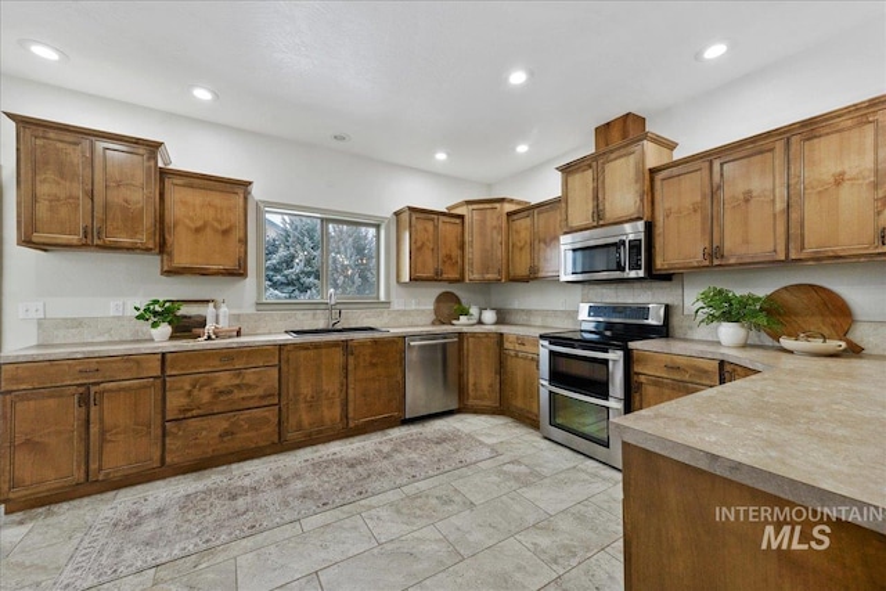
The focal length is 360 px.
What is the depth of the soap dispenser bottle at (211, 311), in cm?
315.4
